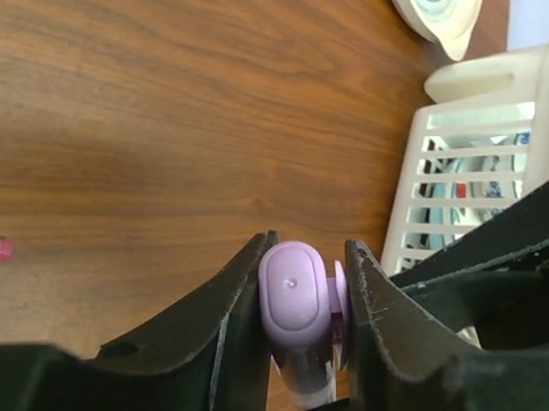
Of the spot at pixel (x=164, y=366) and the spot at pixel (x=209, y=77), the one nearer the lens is the spot at pixel (x=164, y=366).
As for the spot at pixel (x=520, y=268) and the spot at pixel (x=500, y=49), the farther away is the spot at pixel (x=500, y=49).
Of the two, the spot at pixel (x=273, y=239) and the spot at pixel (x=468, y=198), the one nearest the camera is the spot at pixel (x=273, y=239).
